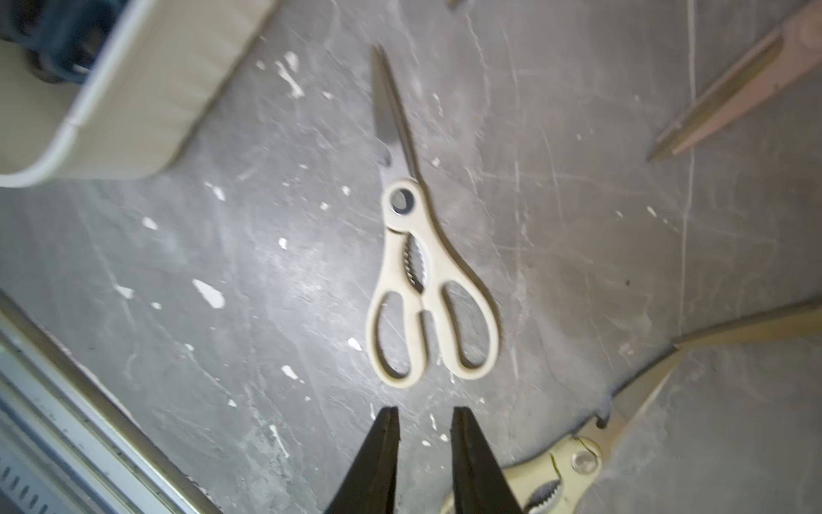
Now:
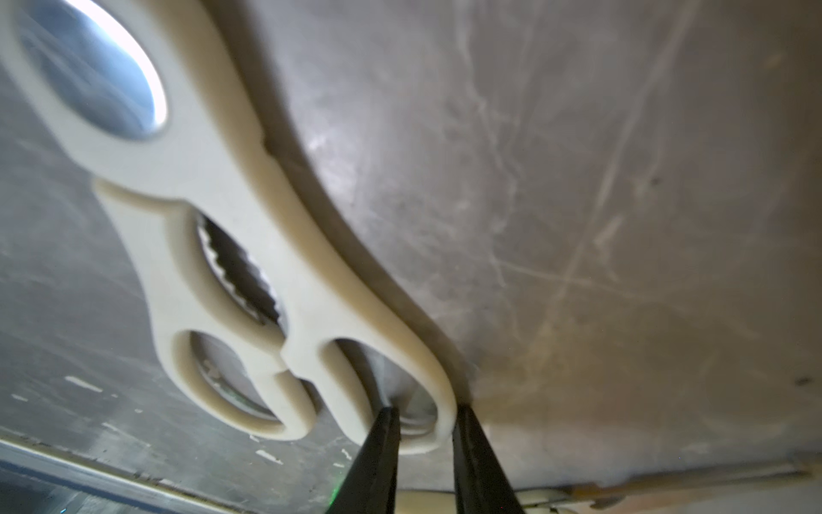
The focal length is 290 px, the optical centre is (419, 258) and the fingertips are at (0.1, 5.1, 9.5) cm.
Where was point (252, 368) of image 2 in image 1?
[408, 310]
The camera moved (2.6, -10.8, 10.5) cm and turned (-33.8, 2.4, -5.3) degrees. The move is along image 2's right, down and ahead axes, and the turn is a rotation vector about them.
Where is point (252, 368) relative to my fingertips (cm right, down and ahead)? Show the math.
Match in image 1: (408, 310)
Lens distortion: small
Corrected for the turn = (408, 310) rotated by (33.8, -2.4, 5.3) degrees = (398, 129)
Shift in y = 129 - 368 = -239 px
Pixels from centre = 129 - 258 = -129 px
Depth = (focal length * move down - pixels from centre * move ahead) / shift = (290 * (-10.8) - (-129) * 10.5) / (-239) = (-3132 - (-1354.5)) / (-239) = -1777.5 / (-239) = 7.4 cm
Right of the camera: about -4.3 cm
Down from the camera: about 2.6 cm
Offset = (right, down, depth) - fingertips = (-4.3, 2.6, 7.4) - (0.1, 5.1, 9.5) = (-4.4, -2.5, -2.1) cm
Would the fingertips close on that exact spot? no
